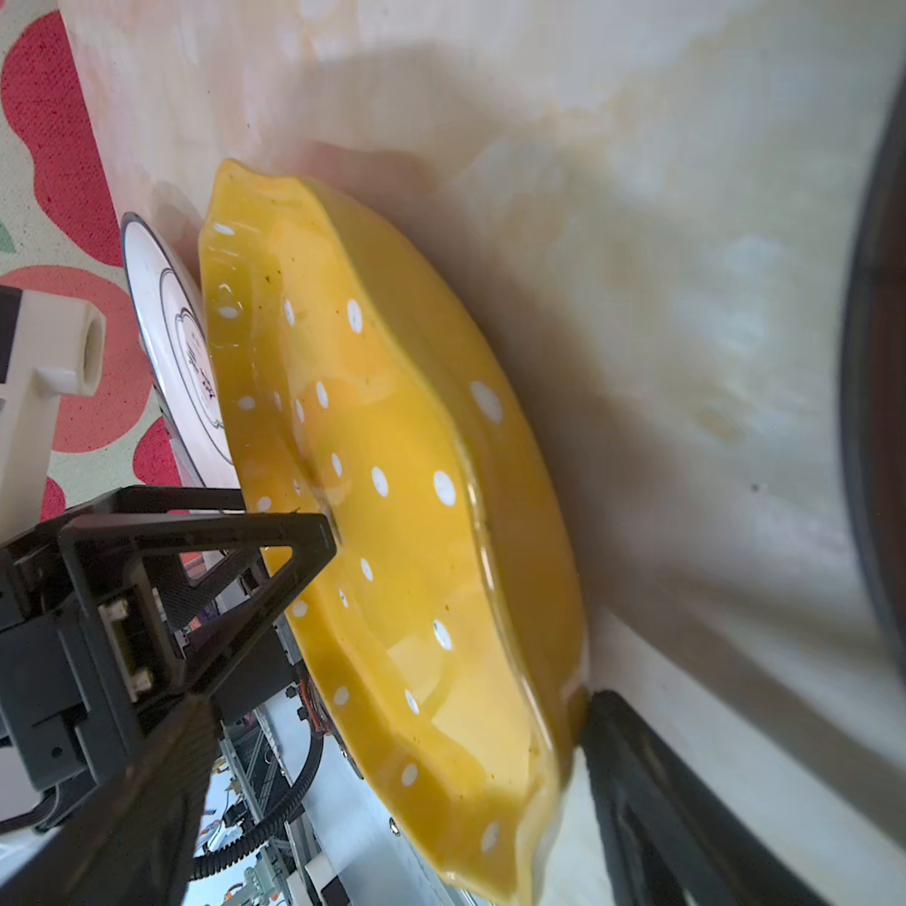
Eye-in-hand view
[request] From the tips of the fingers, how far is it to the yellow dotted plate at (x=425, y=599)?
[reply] Approx. 5.2 cm
